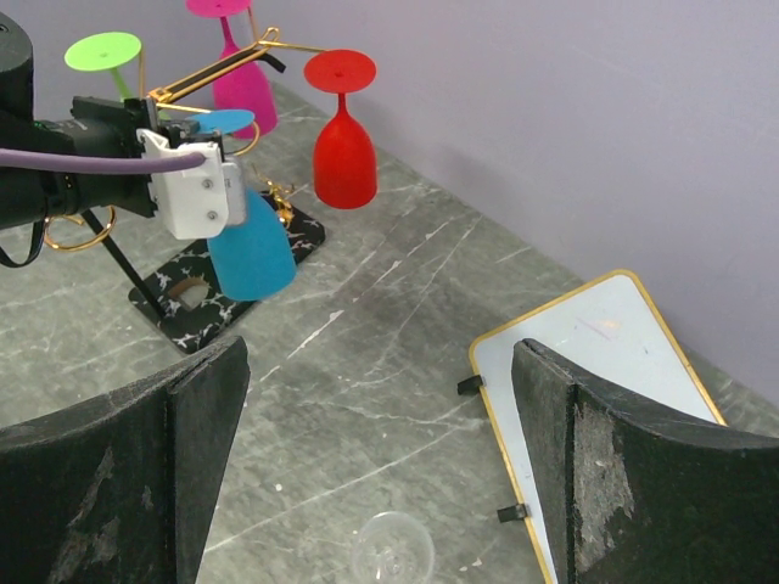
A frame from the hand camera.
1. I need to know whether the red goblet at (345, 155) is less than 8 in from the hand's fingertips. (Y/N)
N
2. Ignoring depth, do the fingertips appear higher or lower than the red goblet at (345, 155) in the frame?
lower
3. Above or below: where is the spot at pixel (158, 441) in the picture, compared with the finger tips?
below
